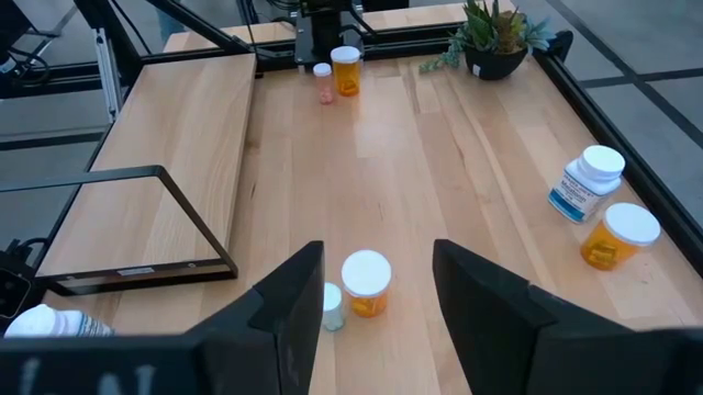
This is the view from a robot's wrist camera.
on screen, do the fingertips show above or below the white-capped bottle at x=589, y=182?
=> The fingertips appear below the white-capped bottle at x=589, y=182 in the image.
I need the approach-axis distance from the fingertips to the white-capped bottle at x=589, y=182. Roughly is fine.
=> Around 26 cm to go.
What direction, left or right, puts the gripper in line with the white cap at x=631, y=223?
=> Going by the photo, right.
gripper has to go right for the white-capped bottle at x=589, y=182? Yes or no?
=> yes
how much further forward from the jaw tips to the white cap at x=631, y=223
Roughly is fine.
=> Estimated 21 cm.
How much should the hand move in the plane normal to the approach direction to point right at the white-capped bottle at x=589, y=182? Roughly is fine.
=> The gripper should go 24 cm right and 6 cm down.
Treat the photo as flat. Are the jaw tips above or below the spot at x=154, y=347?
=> The jaw tips appear above the spot at x=154, y=347 in the photo.
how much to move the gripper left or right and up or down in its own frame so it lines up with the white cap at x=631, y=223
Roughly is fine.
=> The in-plane displacement from the gripper axis to the white cap at x=631, y=223 amounts to 26 cm right and 9 cm down.
